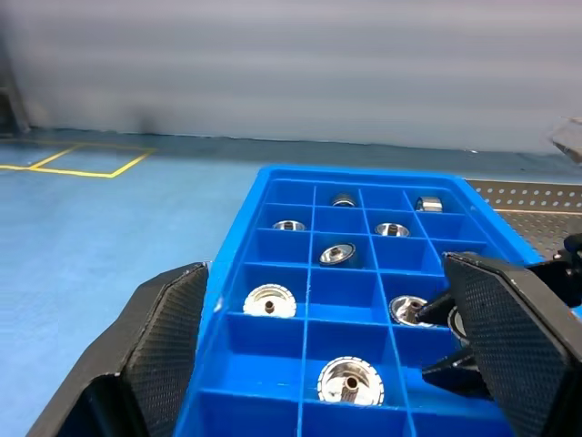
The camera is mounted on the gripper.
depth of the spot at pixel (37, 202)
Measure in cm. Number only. 43.9
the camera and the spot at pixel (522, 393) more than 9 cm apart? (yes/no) no
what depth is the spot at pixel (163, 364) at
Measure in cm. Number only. 7.1
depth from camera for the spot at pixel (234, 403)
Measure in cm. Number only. 17.0
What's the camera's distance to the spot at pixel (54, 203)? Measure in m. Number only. 0.437
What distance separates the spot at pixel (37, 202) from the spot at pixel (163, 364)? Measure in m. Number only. 0.470
